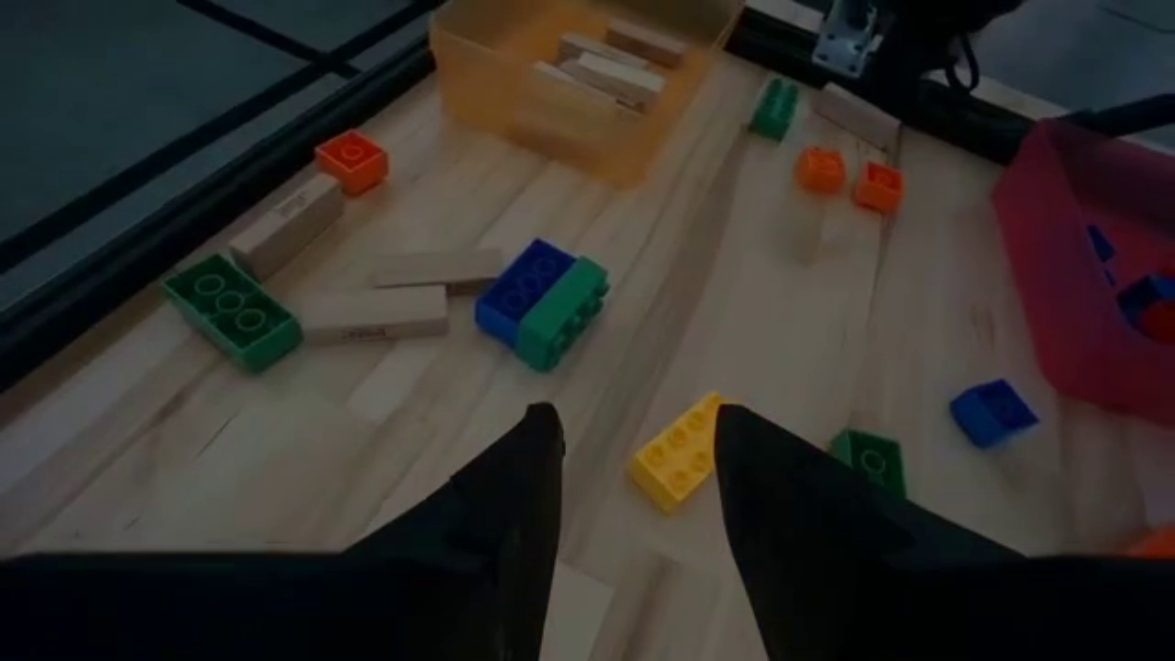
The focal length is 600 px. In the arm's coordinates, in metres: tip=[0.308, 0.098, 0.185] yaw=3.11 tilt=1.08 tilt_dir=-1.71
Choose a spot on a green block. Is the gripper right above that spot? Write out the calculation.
Green block: at (250, 327)
Going straight down, the gripper lands: below the image
Offset right in the image ≈ -0.153 m
Offset up in the image ≈ 0.139 m
Image right, in the arm's axes = (cos(yaw), sin(yaw)) = (cos(3.11), sin(3.11)) = (-1.000, 0.032)
Image up, in the arm's axes = (-sin(yaw), cos(yaw)) = (-0.032, -1.000)
Move = offset right · image right + offset up · image up = -0.153 · (-1.000, 0.032) + 0.139 · (-0.032, -1.000) = (0.149, -0.144) m
Goal = tip + move = (0.308, 0.098) + (0.149, -0.144) = (0.457, -0.046) m
Distance to move = √(0.149² + (-0.144)²) = 0.207 m
Lined up (within 0.02 m)? 0.207 ≥ 0.02, so no
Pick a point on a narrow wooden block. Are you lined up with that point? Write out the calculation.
Narrow wooden block: at (270, 241)
Going straight down, the gripper lands: below the image
Offset right in the image ≈ -0.163 m
Offset up in the image ≈ 0.198 m
Image right, in the arm's axes = (cos(yaw), sin(yaw)) = (cos(3.11), sin(3.11)) = (-1.000, 0.032)
Image up, in the arm's axes = (-sin(yaw), cos(yaw)) = (-0.032, -1.000)
Move = offset right · image right + offset up · image up = -0.163 · (-1.000, 0.032) + 0.198 · (-0.032, -1.000) = (0.157, -0.203) m
Goal = tip + move = (0.308, 0.098) + (0.157, -0.203) = (0.465, -0.105) m
Distance to move = √(0.157² + (-0.203)²) = 0.257 m
Lined up (within 0.02 m)? 0.257 ≥ 0.02, so no
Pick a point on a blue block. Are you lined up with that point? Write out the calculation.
Blue block: at (544, 263)
Going straight down, the gripper lands: below the image
Offset right in the image ≈ -0.012 m
Offset up in the image ≈ 0.208 m
Image right, in the arm's axes = (cos(yaw), sin(yaw)) = (cos(3.11), sin(3.11)) = (-1.000, 0.032)
Image up, in the arm's axes = (-sin(yaw), cos(yaw)) = (-0.032, -1.000)
Move = offset right · image right + offset up · image up = -0.012 · (-1.000, 0.032) + 0.208 · (-0.032, -1.000) = (0.005, -0.208) m
Goal = tip + move = (0.308, 0.098) + (0.005, -0.208) = (0.313, -0.110) m
Distance to move = √(0.005² + (-0.208)²) = 0.208 m
Lined up (within 0.02 m)? 0.208 ≥ 0.02, so no
